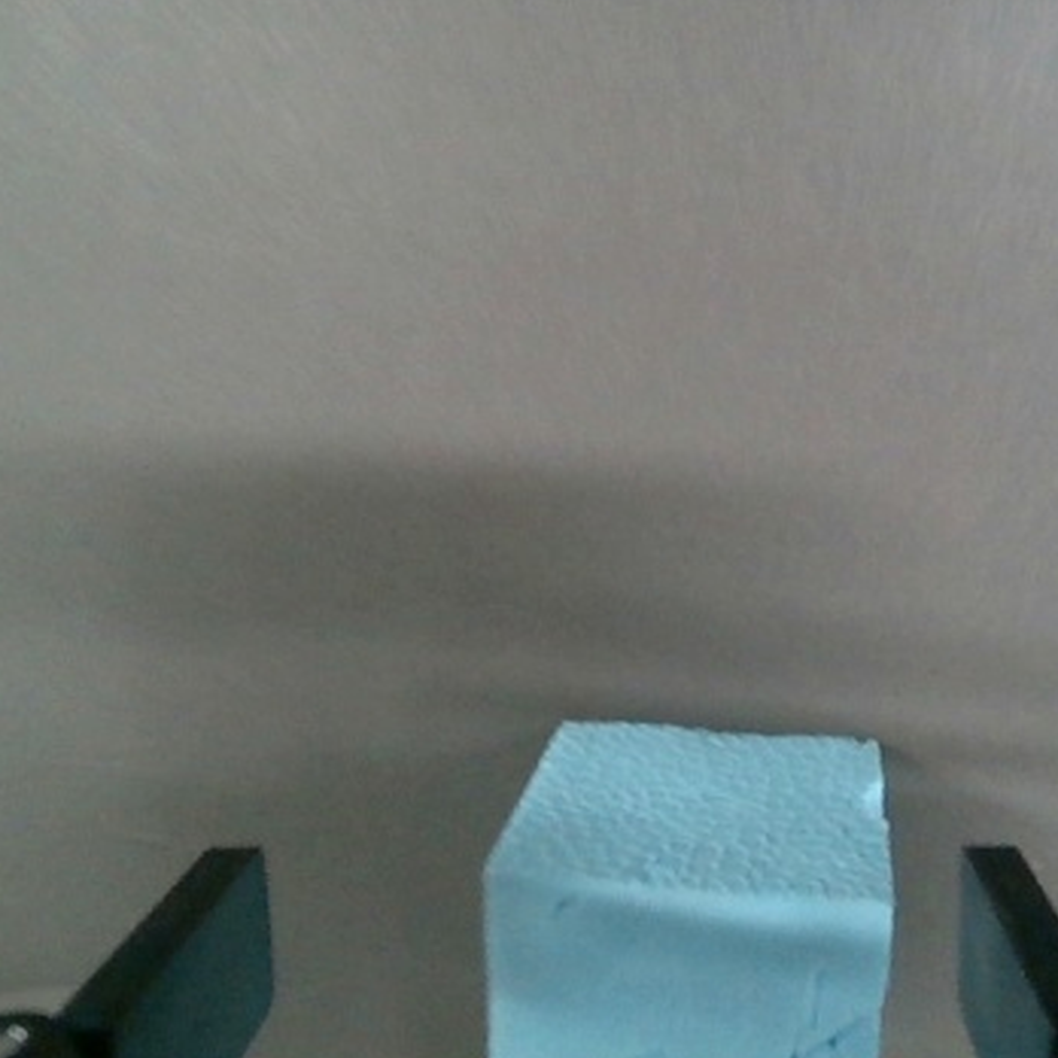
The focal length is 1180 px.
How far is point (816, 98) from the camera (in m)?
0.20
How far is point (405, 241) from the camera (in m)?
0.21
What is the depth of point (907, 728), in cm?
21.7
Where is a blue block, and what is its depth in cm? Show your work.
Position in the image: (691, 901)
Edges: (486, 959), (885, 964)
Span in pixels = sqrt((885 - 486)^2 + (964 - 959)^2) = 399 px
Real span ≈ 5.2 cm
Distance = focal length * real span / span in pixels = 1180 * 5.2 / 399 = 15.4 cm
